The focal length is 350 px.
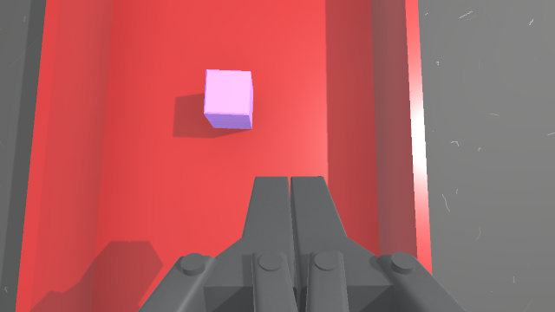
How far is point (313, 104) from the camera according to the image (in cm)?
23.3

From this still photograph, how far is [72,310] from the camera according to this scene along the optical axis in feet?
0.628

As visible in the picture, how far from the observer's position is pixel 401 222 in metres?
0.186

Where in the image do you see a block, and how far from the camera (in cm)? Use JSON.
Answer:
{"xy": [229, 99], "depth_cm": 19.2}

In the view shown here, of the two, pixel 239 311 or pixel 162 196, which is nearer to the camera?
pixel 239 311

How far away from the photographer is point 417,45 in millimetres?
180

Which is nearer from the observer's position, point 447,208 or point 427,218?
point 427,218

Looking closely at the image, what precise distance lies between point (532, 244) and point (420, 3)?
7.11 inches

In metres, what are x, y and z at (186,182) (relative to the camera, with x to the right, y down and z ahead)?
(-0.058, 0.017, 0.224)

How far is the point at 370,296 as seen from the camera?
0.068 metres

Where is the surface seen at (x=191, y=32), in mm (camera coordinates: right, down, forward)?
(-59, -84, 238)

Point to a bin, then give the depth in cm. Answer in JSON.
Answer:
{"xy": [192, 178], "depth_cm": 22.4}

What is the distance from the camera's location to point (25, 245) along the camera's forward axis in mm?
161

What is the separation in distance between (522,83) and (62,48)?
28.8cm

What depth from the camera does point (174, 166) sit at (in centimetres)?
22.5

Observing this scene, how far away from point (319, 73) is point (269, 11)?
5.6 cm

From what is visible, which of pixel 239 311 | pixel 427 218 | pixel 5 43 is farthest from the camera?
pixel 5 43

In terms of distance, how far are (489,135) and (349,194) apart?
4.16 inches

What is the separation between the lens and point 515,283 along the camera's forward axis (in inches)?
8.84
